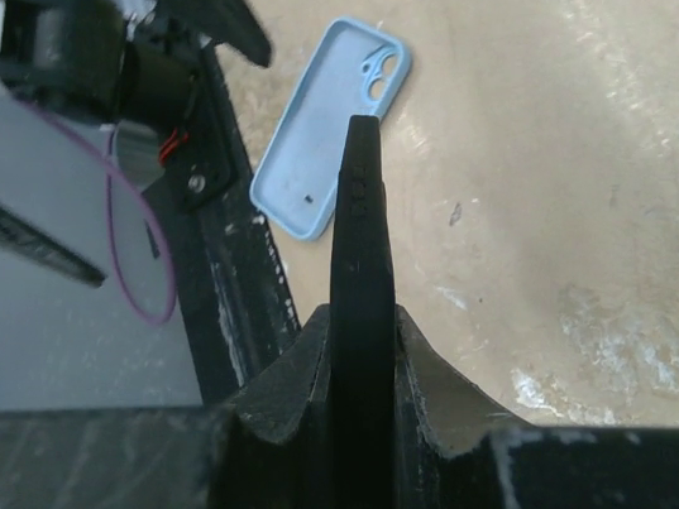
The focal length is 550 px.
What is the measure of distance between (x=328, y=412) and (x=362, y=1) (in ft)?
1.18

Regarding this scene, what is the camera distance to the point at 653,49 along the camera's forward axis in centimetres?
27.3

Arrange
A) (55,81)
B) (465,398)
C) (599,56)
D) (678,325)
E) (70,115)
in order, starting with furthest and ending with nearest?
(70,115) > (55,81) > (599,56) > (678,325) > (465,398)

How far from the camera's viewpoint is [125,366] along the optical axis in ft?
1.67

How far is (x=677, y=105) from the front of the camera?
266 millimetres

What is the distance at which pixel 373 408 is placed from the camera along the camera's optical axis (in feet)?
0.32

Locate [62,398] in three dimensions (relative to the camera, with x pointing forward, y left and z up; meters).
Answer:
(0.569, 0.279, -0.145)

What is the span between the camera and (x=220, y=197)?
0.45 meters

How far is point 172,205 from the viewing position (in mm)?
484

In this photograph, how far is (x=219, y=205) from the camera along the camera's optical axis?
0.45 metres

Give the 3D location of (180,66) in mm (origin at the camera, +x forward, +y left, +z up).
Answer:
(455, 131, 155)

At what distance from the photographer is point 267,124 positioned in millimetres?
433

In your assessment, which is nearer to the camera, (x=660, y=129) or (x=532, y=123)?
(x=660, y=129)

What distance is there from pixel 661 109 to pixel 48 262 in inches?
11.08

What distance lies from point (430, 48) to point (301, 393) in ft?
1.03

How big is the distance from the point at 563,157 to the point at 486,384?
5.41 inches

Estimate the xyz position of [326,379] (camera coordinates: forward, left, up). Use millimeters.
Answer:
(93, 2, -21)

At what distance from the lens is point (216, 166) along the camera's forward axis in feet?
1.47

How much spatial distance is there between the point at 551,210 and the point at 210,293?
273 millimetres

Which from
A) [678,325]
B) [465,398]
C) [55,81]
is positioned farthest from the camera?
[55,81]

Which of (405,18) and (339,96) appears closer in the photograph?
(405,18)

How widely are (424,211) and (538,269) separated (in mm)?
81

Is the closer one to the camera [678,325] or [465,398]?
[465,398]
